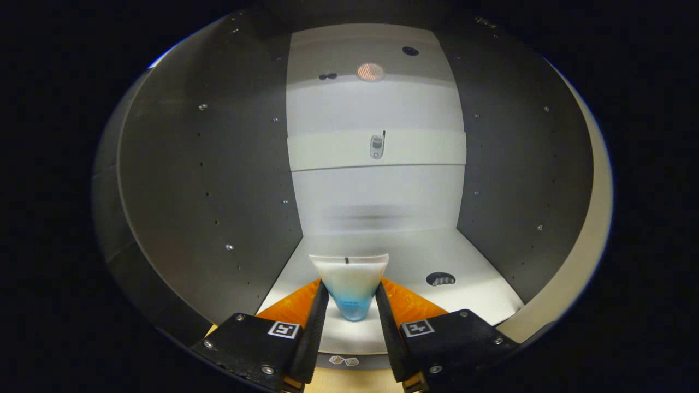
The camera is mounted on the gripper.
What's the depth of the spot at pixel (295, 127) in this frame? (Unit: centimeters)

29

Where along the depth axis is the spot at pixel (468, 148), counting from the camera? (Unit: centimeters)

28

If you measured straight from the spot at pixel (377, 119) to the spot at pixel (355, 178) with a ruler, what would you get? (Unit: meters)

0.13

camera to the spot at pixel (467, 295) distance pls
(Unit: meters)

0.18

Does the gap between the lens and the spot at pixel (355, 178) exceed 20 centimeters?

yes

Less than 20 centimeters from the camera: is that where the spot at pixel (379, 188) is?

no

